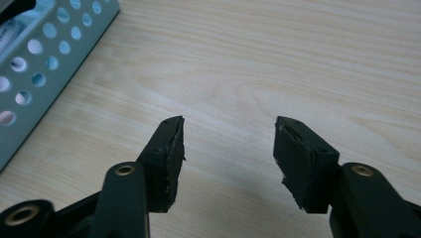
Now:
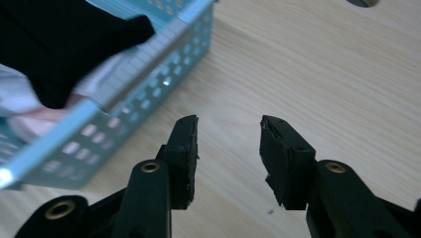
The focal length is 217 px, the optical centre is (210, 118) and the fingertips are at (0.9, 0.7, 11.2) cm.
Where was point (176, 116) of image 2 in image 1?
[93, 90]
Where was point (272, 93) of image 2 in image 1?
[203, 35]
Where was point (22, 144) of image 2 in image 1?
out of view
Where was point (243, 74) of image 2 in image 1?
[165, 25]
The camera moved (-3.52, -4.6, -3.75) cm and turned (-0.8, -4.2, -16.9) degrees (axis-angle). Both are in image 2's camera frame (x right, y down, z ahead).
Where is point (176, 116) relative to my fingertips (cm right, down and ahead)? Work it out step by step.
Match in image 1: (93, 90)
Lens distortion: small
Without the rotation = (93, 90) rotated by (0.8, 4.2, 16.9) degrees = (125, 58)
Shift in y = 58 - 116 = -58 px
Pixels from centre = 58 - 118 = -60 px
Depth = (focal length · move down - pixels from centre · move ahead) / shift = (217 · (-4.6) - (-60) · (-3.75)) / (-58) = (-998.2 - 225) / (-58) = -1223.2 / (-58) = 21.1 cm
Right of the camera = (x - centre x) · depth / focal length = (176 - 210) · 21.1 / 217 = -3.3 cm
Down from the camera = (y - centre y) · depth / focal length = (116 - 118) · 21.1 / 217 = -0.2 cm
From the fingertips = (right, down, depth) - fingertips = (-3.3, -0.2, 21.1) - (0.9, 0.7, 11.2) = (-4.2, -0.9, 9.9) cm
Between the fingers? no
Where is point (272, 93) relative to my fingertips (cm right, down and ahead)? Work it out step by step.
Match in image 1: (203, 35)
Lens distortion: small
Without the rotation = (203, 35) rotated by (0.8, 4.2, 16.9) degrees = (244, 35)
Shift in y = 35 - 93 = -58 px
Pixels from centre = 35 - 118 = -83 px
Depth = (focal length · move down - pixels from centre · move ahead) / shift = (217 · (-4.6) - (-83) · (-3.75)) / (-58) = (-998.2 - 311.25) / (-58) = -1309.45 / (-58) = 22.6 cm
Right of the camera = (x - centre x) · depth / focal length = (272 - 210) · 22.6 / 217 = 6.5 cm
Down from the camera = (y - centre y) · depth / focal length = (93 - 118) · 22.6 / 217 = -2.6 cm
From the fingertips = (right, down, depth) - fingertips = (6.5, -2.6, 22.6) - (0.9, 0.7, 11.2) = (5.6, -3.3, 11.4) cm
Between the fingers? no
